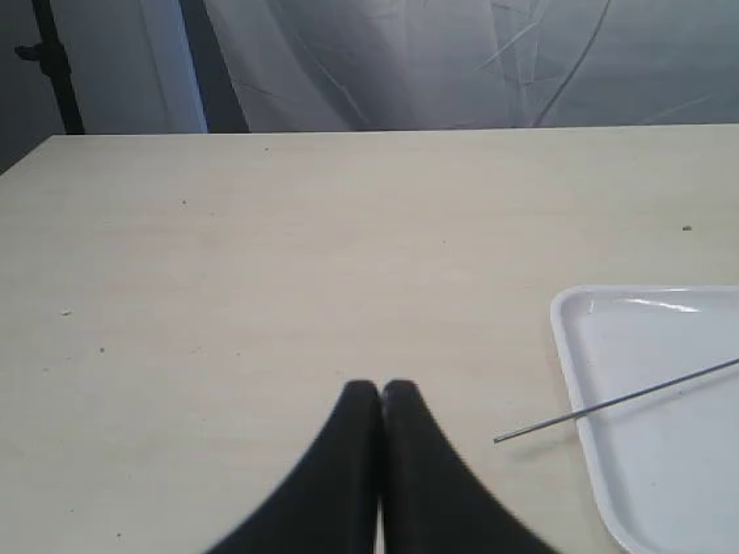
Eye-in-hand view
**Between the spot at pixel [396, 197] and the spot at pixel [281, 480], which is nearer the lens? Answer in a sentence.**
The spot at pixel [281, 480] is nearer.

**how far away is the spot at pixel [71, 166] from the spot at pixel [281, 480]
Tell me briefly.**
Estimated: 46.0 cm.

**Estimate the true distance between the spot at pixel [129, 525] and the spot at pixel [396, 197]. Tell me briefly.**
About 33.8 cm.

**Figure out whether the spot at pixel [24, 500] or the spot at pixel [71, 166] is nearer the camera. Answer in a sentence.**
I'd say the spot at pixel [24, 500].

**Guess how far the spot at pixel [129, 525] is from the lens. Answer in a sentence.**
The depth is 30.8 cm.

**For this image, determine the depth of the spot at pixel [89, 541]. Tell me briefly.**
Around 30.3 cm.

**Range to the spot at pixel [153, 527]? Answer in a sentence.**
It's roughly 30.6 cm from the lens.

